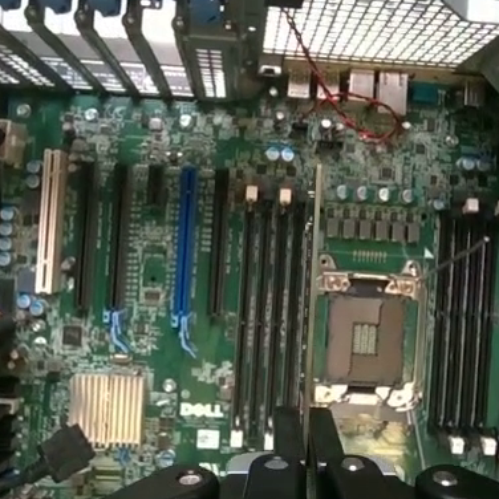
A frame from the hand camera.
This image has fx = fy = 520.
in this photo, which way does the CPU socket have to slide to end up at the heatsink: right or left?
left
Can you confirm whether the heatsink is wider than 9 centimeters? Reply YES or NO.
NO
